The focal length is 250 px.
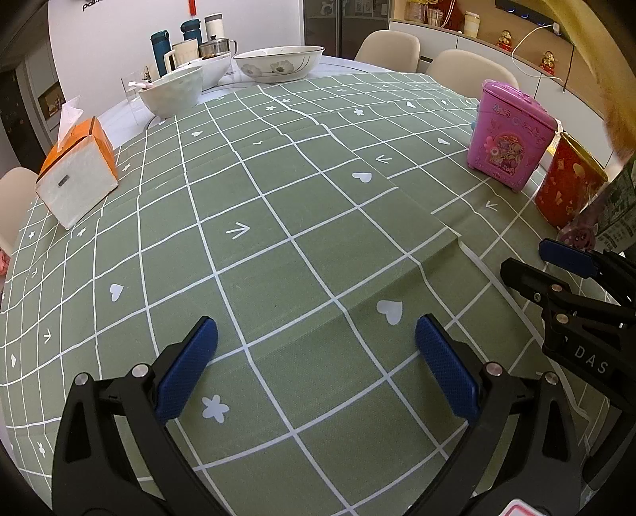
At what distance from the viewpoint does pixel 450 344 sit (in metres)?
0.079

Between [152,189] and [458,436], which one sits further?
[152,189]

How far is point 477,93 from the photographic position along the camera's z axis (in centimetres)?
60.9

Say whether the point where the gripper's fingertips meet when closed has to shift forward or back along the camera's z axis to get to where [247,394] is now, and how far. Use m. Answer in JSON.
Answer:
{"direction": "back", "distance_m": 0.037}

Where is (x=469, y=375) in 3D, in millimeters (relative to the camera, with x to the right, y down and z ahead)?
(51, 40, 61)

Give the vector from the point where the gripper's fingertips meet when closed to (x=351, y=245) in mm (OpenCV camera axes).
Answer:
(21, -40, 10)

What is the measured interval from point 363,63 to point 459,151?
0.490m

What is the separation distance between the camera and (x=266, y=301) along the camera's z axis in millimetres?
121

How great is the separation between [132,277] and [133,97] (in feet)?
2.789

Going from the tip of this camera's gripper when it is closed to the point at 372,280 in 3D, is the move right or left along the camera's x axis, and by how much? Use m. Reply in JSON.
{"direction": "right", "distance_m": 0.031}

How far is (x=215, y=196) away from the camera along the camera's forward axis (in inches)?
6.68

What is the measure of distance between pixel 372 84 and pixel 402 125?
18.0cm

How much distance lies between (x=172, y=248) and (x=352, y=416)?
0.144 meters

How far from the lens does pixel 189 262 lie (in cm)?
13.5

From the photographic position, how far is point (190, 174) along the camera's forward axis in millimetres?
189

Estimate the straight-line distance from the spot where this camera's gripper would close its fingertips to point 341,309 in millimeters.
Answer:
20

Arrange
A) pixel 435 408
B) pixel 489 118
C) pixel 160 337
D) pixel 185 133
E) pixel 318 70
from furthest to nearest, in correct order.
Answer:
pixel 318 70, pixel 185 133, pixel 489 118, pixel 160 337, pixel 435 408

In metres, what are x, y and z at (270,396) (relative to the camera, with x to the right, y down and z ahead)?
(-0.020, 0.063, 0.094)

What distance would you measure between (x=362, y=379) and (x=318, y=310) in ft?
0.131

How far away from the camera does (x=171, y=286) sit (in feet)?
0.412

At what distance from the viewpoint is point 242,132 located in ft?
0.756

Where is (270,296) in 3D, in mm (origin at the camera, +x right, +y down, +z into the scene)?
(-23, 22, 123)

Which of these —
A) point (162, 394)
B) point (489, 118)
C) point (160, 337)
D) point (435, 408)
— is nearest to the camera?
point (162, 394)

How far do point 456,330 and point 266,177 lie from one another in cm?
16.6

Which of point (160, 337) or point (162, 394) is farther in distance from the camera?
point (160, 337)

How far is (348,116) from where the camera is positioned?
25.2cm

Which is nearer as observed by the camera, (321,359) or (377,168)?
(321,359)
